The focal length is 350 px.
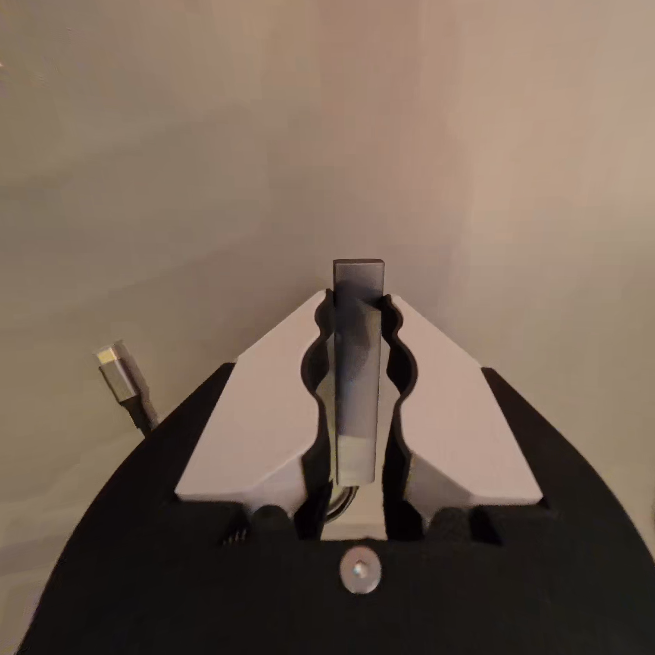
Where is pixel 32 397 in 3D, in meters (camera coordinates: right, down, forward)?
(-0.149, 0.036, 0.193)

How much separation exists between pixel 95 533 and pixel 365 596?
1.79 inches

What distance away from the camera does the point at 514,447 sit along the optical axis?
6.8cm

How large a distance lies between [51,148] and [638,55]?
30.5 centimetres

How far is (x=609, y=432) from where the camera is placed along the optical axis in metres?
0.197

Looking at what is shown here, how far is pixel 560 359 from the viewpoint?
0.192m

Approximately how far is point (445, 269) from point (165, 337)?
15.4cm

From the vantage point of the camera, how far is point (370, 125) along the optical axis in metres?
0.179

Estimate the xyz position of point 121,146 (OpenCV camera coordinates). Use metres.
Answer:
(-0.098, -0.088, 0.180)

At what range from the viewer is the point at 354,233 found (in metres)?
0.185

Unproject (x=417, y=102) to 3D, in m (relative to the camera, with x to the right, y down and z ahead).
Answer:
(0.048, -0.116, 0.178)

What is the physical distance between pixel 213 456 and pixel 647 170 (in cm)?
25.8

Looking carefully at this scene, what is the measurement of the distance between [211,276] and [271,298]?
0.032m

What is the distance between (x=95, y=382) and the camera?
0.631 feet

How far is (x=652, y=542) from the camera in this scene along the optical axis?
8.12 inches

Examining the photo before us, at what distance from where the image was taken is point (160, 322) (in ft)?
0.621

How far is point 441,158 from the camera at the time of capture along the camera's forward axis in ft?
0.592
